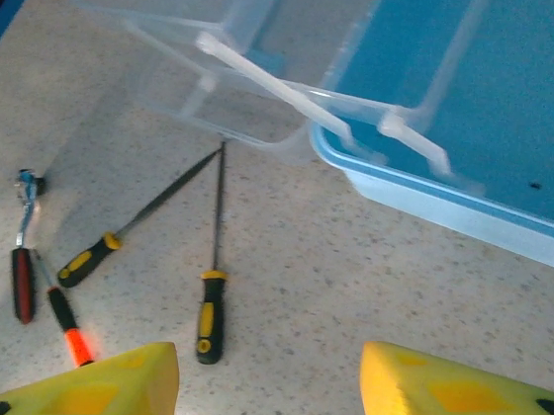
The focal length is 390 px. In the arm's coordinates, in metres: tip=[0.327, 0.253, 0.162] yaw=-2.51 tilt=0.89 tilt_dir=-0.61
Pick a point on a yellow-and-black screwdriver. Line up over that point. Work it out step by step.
Yellow-and-black screwdriver: pixel (207, 318)
Going straight down, the gripper lands at: (364, 363)
Gap right in the picture ≈ -0.097 m
Gap up in the picture ≈ 0.029 m
Picture right, in the arm's axes = (cos(yaw), sin(yaw)) = (cos(-2.51), sin(-2.51)) = (-0.807, -0.590)
Picture up, in the arm's axes = (-sin(yaw), cos(yaw)) = (0.590, -0.807)
Move = gap right * picture right + gap up * picture up = -0.097 * (-0.807, -0.590) + 0.029 * (0.590, -0.807) = (0.095, 0.034) m
New position = tip + move = (0.327, 0.253) + (0.095, 0.034) = (0.422, 0.287) m
Distance to move = sqrt(0.095^2 + 0.034^2) = 0.101 m
Lined up already (within 0.02 m)? 0.101 >= 0.02, so no
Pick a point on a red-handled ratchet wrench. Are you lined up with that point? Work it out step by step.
Red-handled ratchet wrench: pixel (22, 284)
Going straight down, the gripper lands at: (364, 363)
Gap right in the picture ≈ -0.281 m
Gap up in the picture ≈ 0.065 m
Picture right, in the arm's axes = (cos(yaw), sin(yaw)) = (cos(-2.51), sin(-2.51)) = (-0.807, -0.590)
Picture up, in the arm's axes = (-sin(yaw), cos(yaw)) = (0.590, -0.807)
Move = gap right * picture right + gap up * picture up = -0.281 * (-0.807, -0.590) + 0.065 * (0.590, -0.807) = (0.265, 0.113) m
New position = tip + move = (0.327, 0.253) + (0.265, 0.113) = (0.592, 0.366) m
Distance to move = sqrt(0.265^2 + 0.113^2) = 0.288 m
Lined up (within 0.02 m)? 0.288 >= 0.02, so no
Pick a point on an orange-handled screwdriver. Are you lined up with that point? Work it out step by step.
Orange-handled screwdriver: pixel (68, 333)
Going straight down, the gripper lands at: (364, 363)
Gap right in the picture ≈ -0.225 m
Gap up in the picture ≈ 0.023 m
Picture right, in the arm's axes = (cos(yaw), sin(yaw)) = (cos(-2.51), sin(-2.51)) = (-0.807, -0.590)
Picture up, in the arm's axes = (-sin(yaw), cos(yaw)) = (0.590, -0.807)
Move = gap right * picture right + gap up * picture up = -0.225 * (-0.807, -0.590) + 0.023 * (0.590, -0.807) = (0.195, 0.114) m
New position = tip + move = (0.327, 0.253) + (0.195, 0.114) = (0.522, 0.367) m
Distance to move = sqrt(0.195^2 + 0.114^2) = 0.226 m
Lined up (within 0.02 m)? 0.226 >= 0.02, so no
